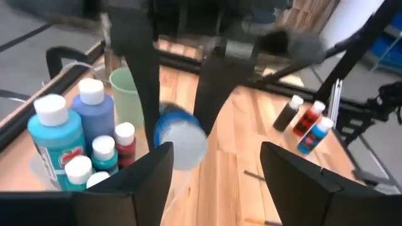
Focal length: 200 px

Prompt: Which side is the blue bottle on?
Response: Left.

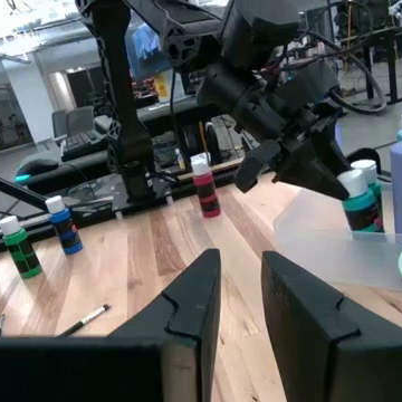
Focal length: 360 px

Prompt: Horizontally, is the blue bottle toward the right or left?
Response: Right.

